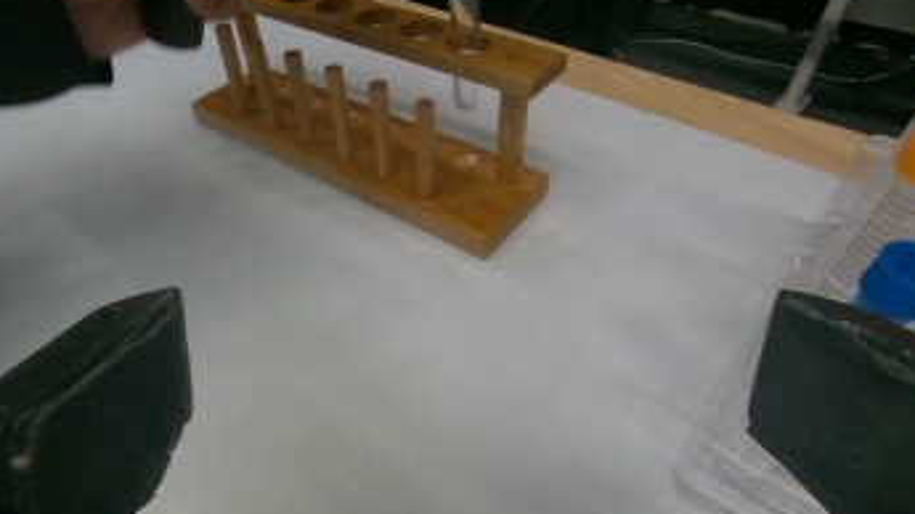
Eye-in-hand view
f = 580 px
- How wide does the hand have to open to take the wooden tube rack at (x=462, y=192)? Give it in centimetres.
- approx. 10.4 centimeters
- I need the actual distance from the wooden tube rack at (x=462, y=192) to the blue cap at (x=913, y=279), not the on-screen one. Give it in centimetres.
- approx. 21.2 centimeters
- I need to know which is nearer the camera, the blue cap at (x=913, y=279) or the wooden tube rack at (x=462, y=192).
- the blue cap
